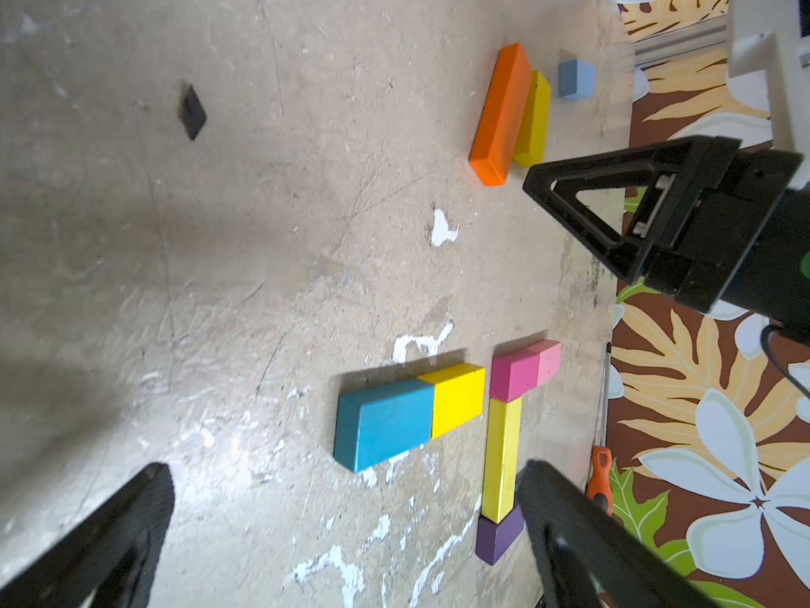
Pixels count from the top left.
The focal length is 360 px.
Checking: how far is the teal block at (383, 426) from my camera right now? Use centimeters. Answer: 17.1
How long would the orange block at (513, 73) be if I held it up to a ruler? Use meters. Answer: 0.094
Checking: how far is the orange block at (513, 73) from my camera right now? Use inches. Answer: 9.6
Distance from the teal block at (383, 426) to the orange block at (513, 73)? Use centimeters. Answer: 22.8
